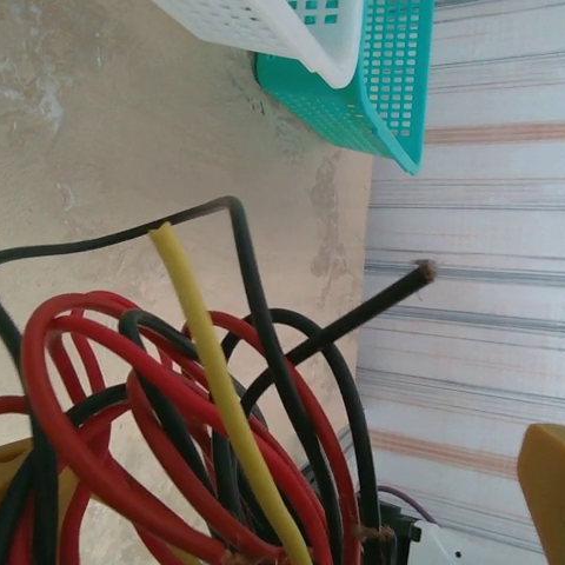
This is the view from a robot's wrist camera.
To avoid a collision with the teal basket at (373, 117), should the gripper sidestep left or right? left
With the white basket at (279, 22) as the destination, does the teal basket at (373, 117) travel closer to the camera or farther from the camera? closer
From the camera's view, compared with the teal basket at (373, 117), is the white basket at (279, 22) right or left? left
